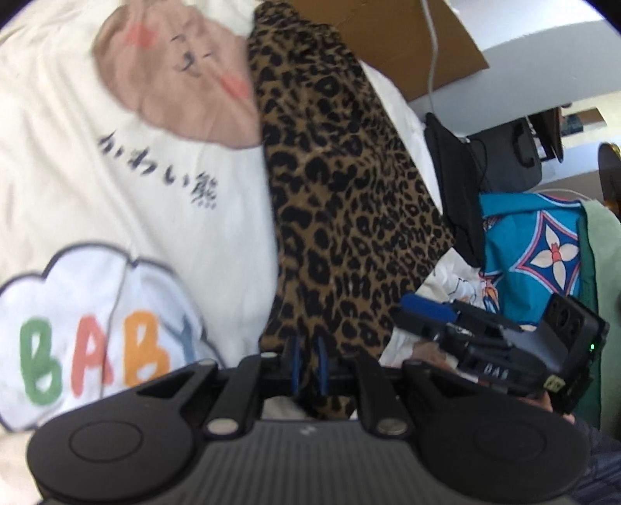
Operator: What's the depth to the leopard-print garment at pixel column 342, row 202? Give it in meters. Format: JSON
Robot: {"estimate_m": 0.233}
Operator: Tell me the distance between the camera and the spot at pixel column 287, row 197. Give it in meters. Format: JSON
Robot: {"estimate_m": 0.192}
Operator: Could you check which is nearer to the camera, the spot at pixel column 523, row 144 or the turquoise patterned cloth at pixel column 543, row 241? Format: JSON
Robot: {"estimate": "turquoise patterned cloth at pixel column 543, row 241"}
Operator: Range to the spot at pixel column 267, row 336? Give it in meters. Format: JSON
Robot: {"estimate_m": 0.162}
